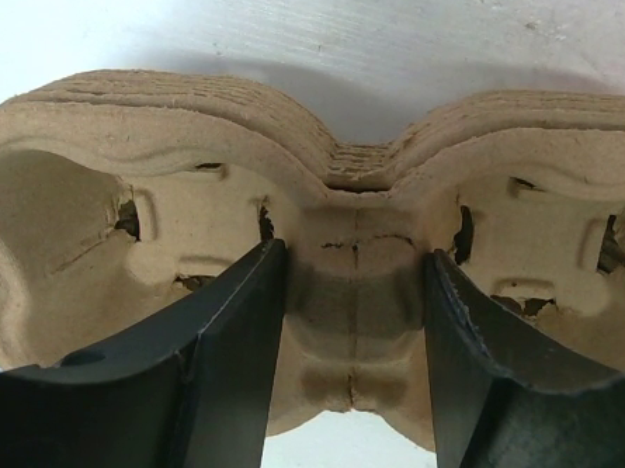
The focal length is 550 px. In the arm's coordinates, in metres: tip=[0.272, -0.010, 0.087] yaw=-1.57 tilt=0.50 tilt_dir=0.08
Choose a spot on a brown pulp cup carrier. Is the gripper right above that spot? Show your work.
Brown pulp cup carrier: pixel (52, 201)
Going straight down, the gripper lands at: (353, 256)
Gap right in the picture ≈ -0.087 m
Gap up in the picture ≈ 0.011 m
Picture right, in the arm's axes = (cos(yaw), sin(yaw)) = (cos(-1.57), sin(-1.57)) = (0.001, -1.000)
Picture up, in the arm's axes = (-sin(yaw), cos(yaw)) = (1.000, 0.001)
Move = gap right × picture right + gap up × picture up = -0.087 × (0.001, -1.000) + 0.011 × (1.000, 0.001) = (0.011, 0.087) m
Target = tip + move = (0.272, -0.010) + (0.011, 0.087) = (0.283, 0.077) m
Distance to move = √(0.011² + 0.087²) = 0.088 m
Lined up (within 0.02 m)? 0.088 ≥ 0.02, so no
